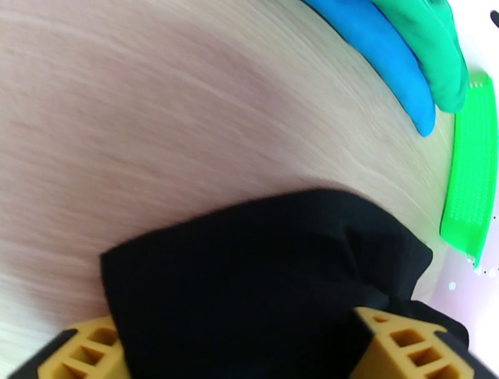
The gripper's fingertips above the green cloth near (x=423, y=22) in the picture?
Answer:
No
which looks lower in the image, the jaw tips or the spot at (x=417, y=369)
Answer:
The spot at (x=417, y=369)
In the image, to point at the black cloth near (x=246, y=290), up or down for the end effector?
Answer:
Up
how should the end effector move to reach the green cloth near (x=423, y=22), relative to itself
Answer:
Right by 10.4 cm, up by 13.1 cm, forward by 8.3 cm
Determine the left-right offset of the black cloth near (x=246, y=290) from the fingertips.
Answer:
Left by 0.5 cm
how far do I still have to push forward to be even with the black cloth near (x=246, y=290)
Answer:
Roughly 0.7 cm
